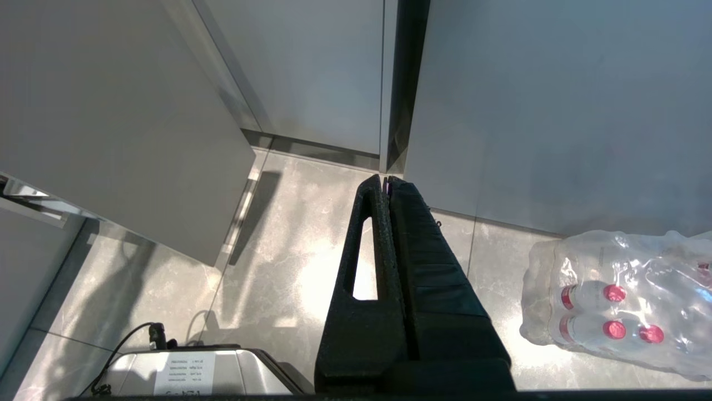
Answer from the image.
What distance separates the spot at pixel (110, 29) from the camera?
Approx. 45.1 cm.
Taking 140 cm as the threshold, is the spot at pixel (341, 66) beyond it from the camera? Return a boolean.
False
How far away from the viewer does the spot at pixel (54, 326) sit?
Approx. 85.5 cm.
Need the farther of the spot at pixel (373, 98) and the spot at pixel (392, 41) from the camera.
The spot at pixel (373, 98).
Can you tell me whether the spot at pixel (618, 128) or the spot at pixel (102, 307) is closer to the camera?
The spot at pixel (618, 128).
